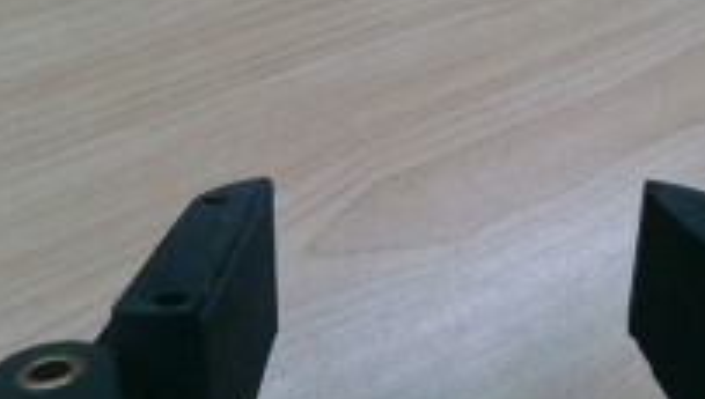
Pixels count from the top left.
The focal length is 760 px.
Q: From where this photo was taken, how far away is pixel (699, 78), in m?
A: I'd estimate 0.195 metres.
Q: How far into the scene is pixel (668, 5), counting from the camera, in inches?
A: Pixel (668, 5) sits about 8.5 inches away.
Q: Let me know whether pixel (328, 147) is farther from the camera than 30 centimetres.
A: no
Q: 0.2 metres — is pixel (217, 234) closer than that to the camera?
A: yes
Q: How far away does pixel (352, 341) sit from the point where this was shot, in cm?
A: It's about 14.7 centimetres away.
